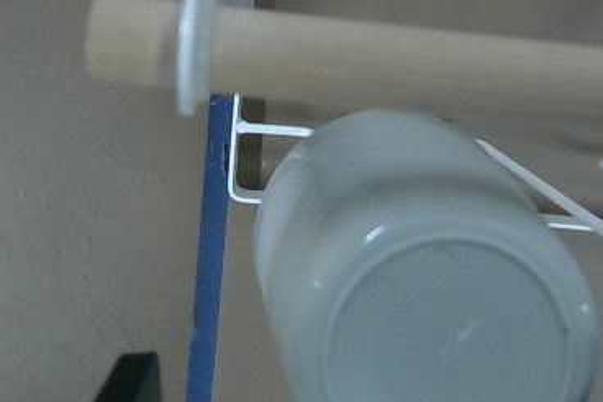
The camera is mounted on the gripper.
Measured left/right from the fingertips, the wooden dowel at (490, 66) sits 1.2 centimetres right.
